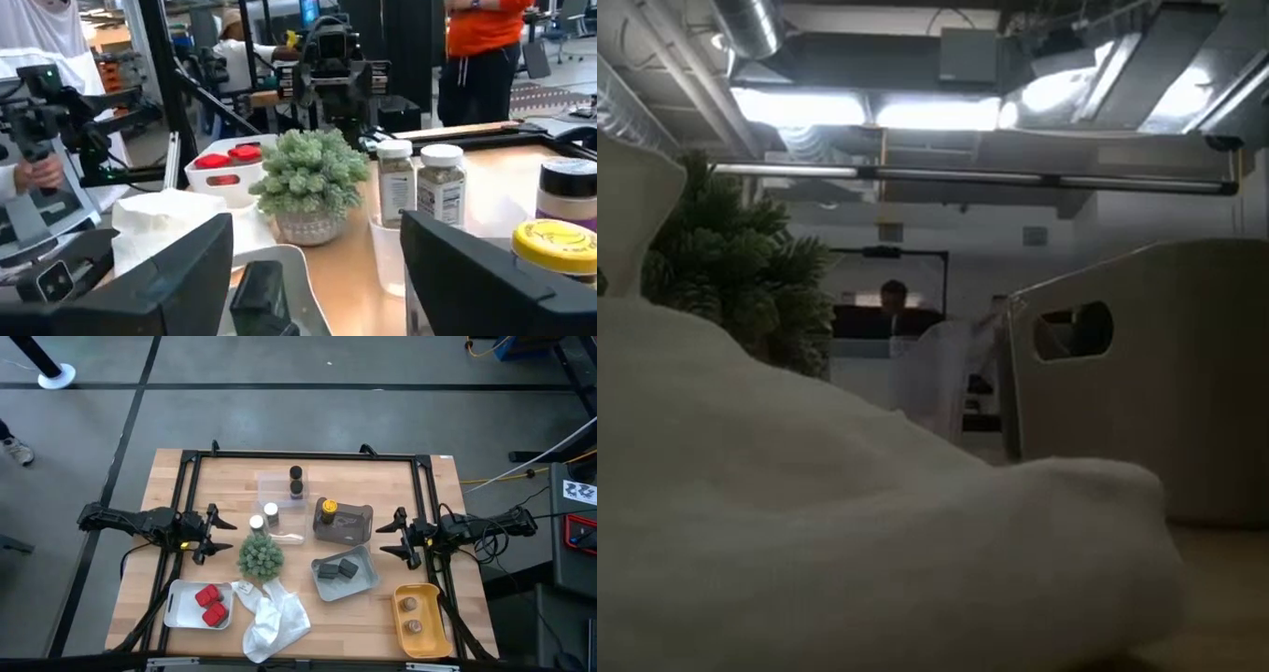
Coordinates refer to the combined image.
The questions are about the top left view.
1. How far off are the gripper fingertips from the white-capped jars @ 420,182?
0.36 m
